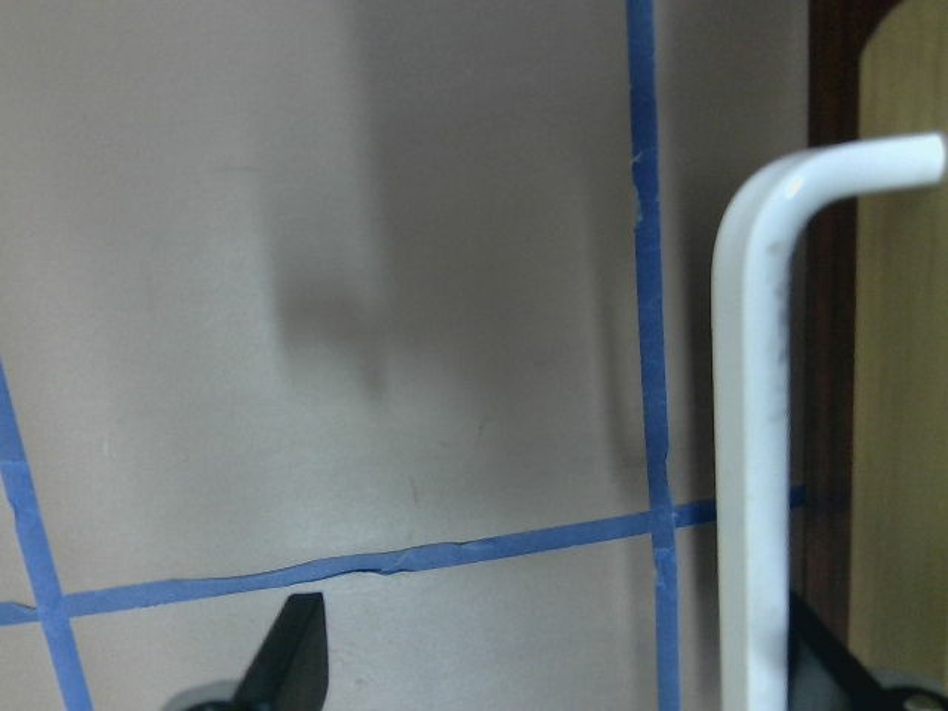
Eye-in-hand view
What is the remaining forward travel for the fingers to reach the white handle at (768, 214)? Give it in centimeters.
1.6 centimeters
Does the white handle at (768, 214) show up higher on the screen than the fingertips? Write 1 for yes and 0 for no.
1
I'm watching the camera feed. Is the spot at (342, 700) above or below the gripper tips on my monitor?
below
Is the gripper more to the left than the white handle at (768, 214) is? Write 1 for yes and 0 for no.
1
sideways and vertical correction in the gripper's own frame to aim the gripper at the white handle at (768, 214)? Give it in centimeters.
5.7 centimeters right, 9.1 centimeters up
